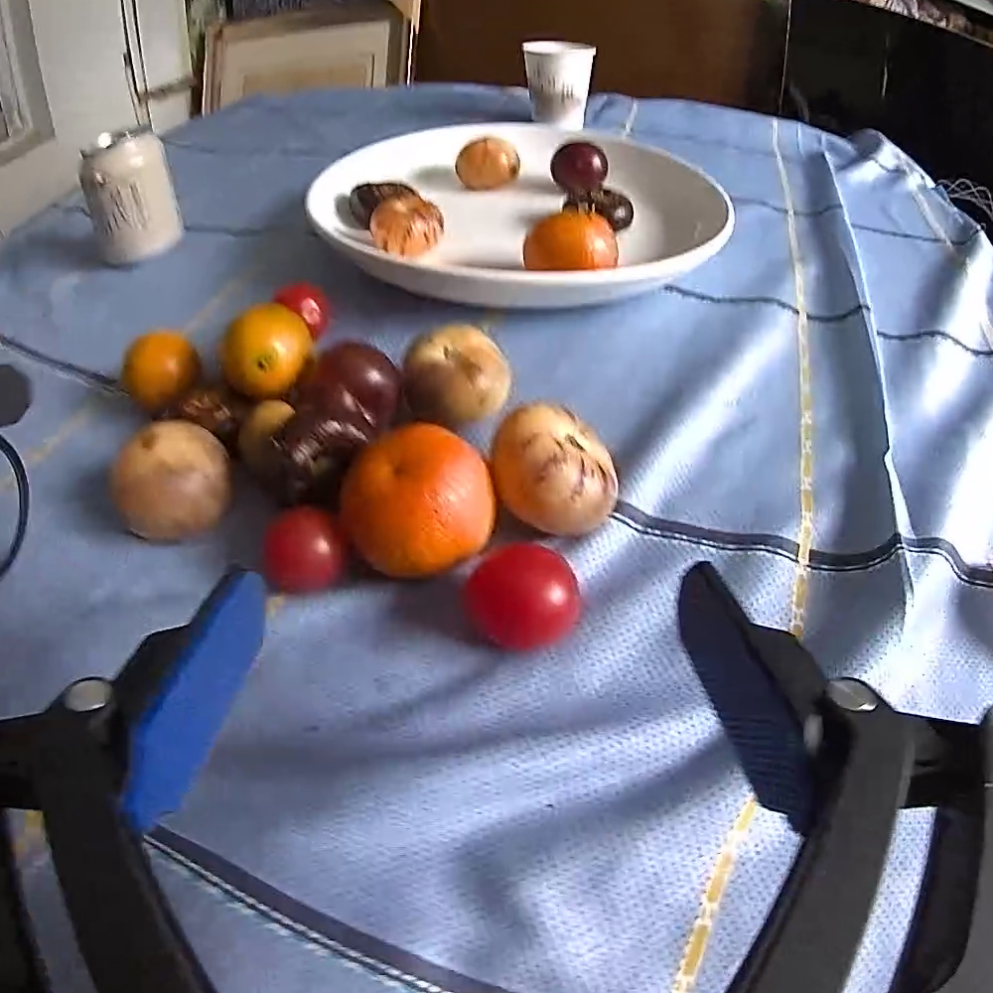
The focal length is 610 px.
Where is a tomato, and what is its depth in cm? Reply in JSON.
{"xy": [521, 593], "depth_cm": 16.0}
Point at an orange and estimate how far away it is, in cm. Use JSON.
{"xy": [417, 508], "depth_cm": 16.8}
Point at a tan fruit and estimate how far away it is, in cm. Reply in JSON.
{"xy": [456, 369], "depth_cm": 22.7}
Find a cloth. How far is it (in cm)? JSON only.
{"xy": [422, 822], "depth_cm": 12.4}
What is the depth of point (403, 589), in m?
0.183
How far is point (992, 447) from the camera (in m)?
0.206
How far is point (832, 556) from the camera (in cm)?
18.5
